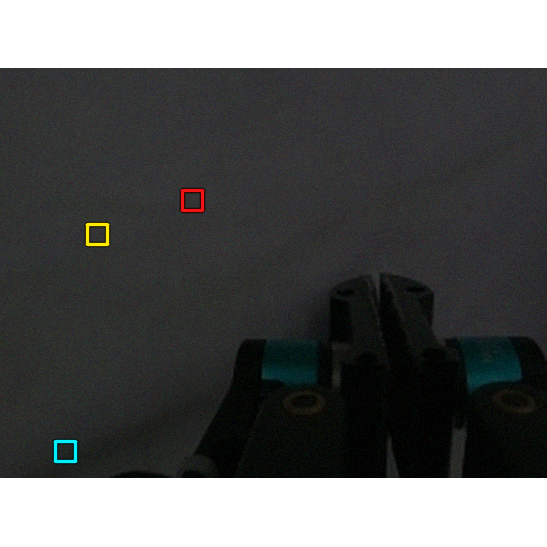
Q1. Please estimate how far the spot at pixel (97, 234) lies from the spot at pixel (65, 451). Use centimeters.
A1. 6.1 cm

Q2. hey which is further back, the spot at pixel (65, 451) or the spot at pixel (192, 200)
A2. the spot at pixel (192, 200)

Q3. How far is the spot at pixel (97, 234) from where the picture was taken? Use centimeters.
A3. 15.1 cm

